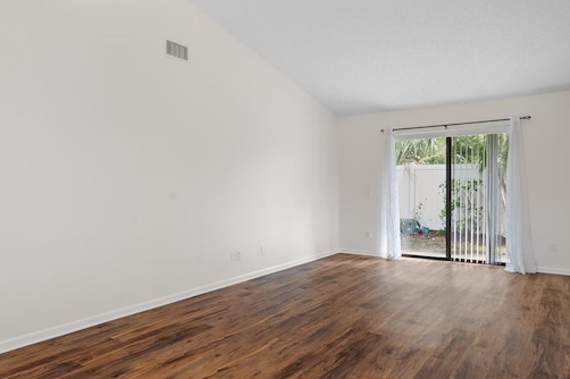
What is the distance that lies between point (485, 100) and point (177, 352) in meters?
5.56

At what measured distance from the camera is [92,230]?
330 centimetres

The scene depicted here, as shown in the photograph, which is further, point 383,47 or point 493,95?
point 493,95

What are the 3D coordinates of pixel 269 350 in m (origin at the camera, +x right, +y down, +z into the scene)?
(-0.11, 1.15, 2.81)

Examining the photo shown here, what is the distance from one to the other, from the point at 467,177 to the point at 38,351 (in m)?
5.98

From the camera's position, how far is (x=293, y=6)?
4.15m

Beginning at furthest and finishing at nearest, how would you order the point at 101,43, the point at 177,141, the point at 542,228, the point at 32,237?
the point at 542,228 → the point at 177,141 → the point at 101,43 → the point at 32,237

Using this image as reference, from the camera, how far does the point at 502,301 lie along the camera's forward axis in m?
4.14

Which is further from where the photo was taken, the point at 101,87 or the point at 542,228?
the point at 542,228

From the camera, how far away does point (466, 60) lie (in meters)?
4.82

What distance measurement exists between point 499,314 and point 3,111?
14.5 ft

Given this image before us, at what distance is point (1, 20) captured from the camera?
2735 millimetres

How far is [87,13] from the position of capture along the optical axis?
3300 mm

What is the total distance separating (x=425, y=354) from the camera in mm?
2755

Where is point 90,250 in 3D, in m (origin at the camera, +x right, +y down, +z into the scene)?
(-1.67, 0.52, 3.28)

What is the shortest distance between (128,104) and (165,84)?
0.52m

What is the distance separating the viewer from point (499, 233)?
600cm

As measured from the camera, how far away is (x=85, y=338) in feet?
9.80

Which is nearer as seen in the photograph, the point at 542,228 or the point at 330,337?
the point at 330,337

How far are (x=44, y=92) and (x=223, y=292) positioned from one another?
268cm

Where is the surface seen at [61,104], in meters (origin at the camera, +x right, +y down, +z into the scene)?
(-1.81, -0.68, 3.10)

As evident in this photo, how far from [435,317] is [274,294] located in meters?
1.66

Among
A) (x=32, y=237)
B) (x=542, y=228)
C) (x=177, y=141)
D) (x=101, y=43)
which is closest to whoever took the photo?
(x=32, y=237)
